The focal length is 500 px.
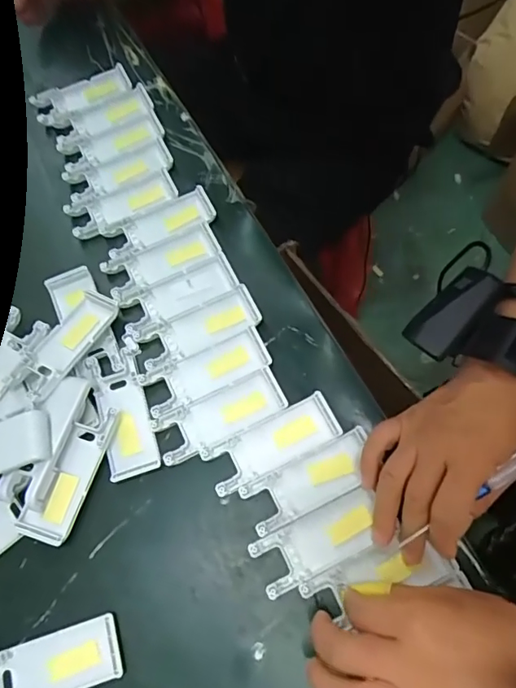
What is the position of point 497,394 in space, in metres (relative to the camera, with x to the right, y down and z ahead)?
(0.164, 0.034, 0.346)

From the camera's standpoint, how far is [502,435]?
0.331 metres

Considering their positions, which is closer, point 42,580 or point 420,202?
point 42,580

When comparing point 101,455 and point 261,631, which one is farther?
point 101,455

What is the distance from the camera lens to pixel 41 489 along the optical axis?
36.7 centimetres

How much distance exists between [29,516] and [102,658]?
4.33 inches

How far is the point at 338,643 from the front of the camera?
0.286m

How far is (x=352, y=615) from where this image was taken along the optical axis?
310 mm

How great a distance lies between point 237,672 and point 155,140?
469 mm

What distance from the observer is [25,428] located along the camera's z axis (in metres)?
0.375

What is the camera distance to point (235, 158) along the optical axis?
31.71 inches

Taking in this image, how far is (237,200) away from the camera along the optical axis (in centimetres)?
49.1

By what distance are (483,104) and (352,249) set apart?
62.8cm

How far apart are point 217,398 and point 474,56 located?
4.266 feet

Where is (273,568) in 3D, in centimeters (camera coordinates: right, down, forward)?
(1.1, 16.3, 36.6)

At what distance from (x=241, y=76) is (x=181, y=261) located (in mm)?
396

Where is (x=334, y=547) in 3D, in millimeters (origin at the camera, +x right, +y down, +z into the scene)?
(56, 148, 365)

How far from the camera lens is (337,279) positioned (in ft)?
3.546

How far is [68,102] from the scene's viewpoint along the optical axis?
0.539 m

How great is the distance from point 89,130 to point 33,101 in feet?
0.255

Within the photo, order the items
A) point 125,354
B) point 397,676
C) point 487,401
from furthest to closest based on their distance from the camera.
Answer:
point 125,354 → point 487,401 → point 397,676

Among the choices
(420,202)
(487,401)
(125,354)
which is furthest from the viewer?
(420,202)

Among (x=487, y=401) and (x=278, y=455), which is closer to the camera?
(x=487, y=401)
